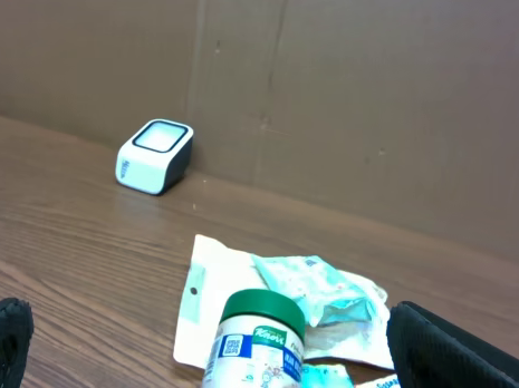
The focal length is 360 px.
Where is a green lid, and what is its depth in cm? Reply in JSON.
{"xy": [253, 302], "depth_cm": 26.7}
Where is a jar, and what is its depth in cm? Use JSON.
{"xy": [258, 347], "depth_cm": 23.8}
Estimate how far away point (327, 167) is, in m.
0.598
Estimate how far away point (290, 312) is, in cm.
26.8
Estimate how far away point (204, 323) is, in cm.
32.2
